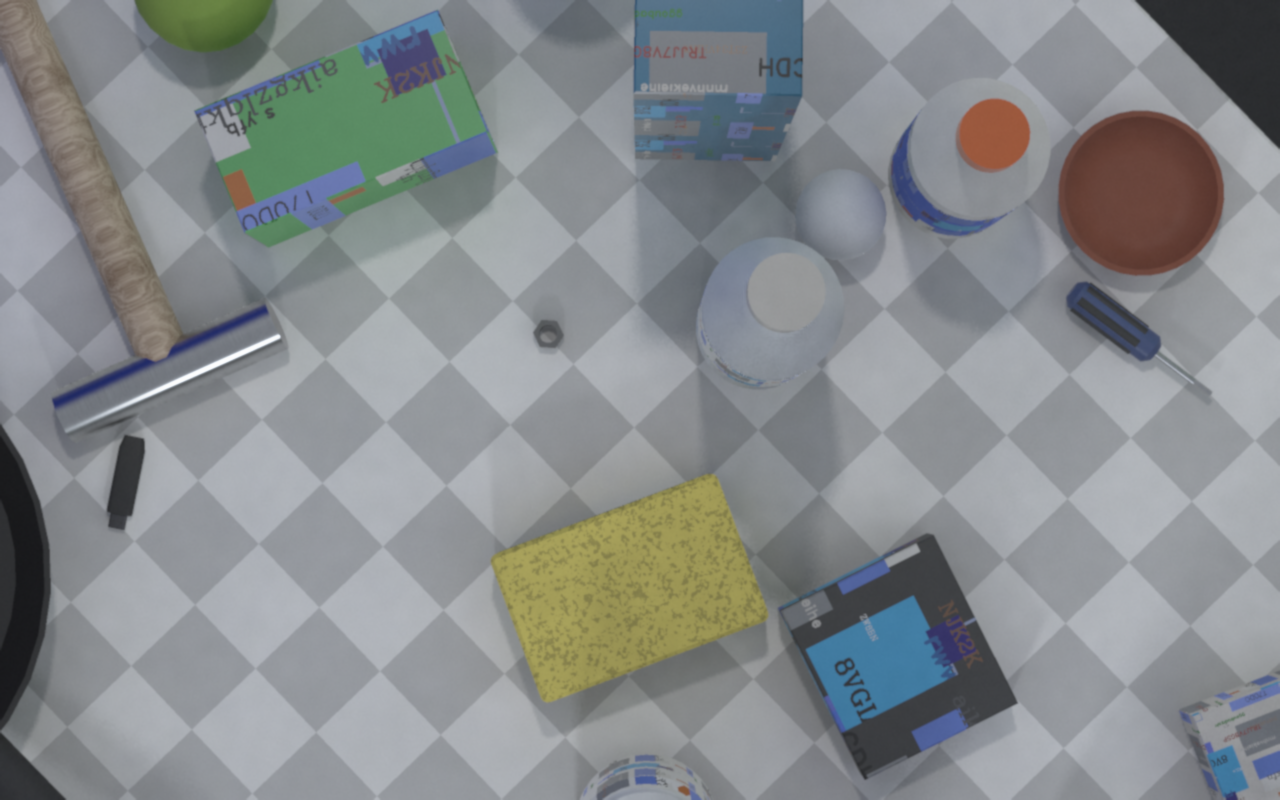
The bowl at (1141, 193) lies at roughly 116 centimetres from the camera.
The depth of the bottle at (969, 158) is 103 centimetres.
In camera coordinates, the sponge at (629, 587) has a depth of 112 centimetres.
